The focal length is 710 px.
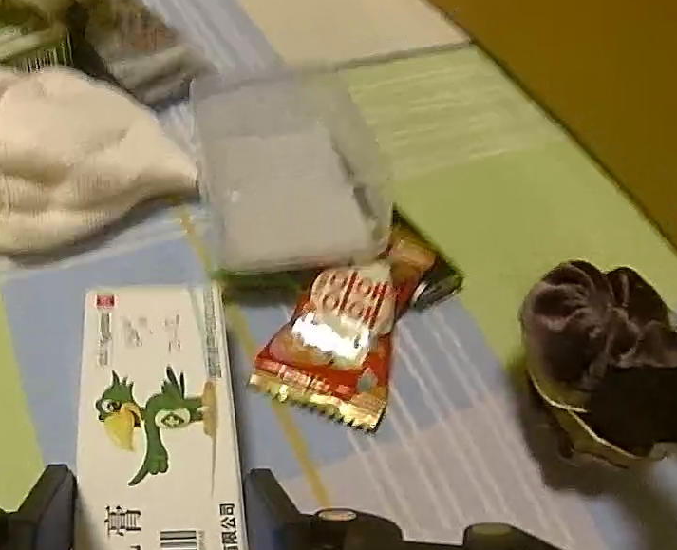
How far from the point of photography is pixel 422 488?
0.198 metres

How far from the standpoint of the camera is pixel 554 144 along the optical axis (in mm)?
315

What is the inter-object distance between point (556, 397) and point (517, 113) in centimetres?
17.8

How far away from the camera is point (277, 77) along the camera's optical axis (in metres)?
0.312

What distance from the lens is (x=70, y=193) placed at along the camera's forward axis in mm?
220

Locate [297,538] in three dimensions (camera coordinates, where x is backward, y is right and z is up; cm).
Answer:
(-10.4, -0.5, -4.0)

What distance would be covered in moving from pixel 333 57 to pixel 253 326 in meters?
0.160

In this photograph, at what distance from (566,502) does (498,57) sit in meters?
0.226

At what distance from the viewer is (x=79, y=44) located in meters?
0.278

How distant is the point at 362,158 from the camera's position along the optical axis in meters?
0.282

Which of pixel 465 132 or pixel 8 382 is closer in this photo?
pixel 8 382

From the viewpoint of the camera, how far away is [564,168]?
0.305 meters

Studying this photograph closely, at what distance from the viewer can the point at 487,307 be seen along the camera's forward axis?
0.246m

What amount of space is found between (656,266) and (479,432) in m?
0.120

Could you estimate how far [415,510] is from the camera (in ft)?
0.635

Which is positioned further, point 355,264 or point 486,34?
point 486,34

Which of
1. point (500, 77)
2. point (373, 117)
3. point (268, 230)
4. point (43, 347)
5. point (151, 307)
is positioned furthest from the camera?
point (500, 77)

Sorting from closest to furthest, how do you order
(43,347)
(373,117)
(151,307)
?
(151,307) → (43,347) → (373,117)

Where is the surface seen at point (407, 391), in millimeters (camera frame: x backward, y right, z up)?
(-219, 22, -36)

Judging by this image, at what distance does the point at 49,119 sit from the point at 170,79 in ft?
0.237

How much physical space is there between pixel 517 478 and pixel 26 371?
0.505 feet

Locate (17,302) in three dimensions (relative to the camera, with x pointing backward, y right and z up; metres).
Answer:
(-0.216, -0.105, -0.009)

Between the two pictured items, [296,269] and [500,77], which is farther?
[500,77]
